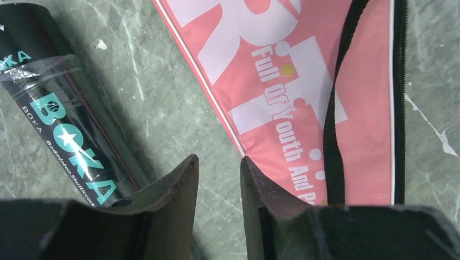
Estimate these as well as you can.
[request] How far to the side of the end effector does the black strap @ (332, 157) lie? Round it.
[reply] 11 centimeters right
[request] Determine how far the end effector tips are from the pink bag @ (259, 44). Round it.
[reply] 12 centimeters
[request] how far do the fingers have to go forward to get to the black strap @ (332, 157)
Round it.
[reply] 5 centimeters
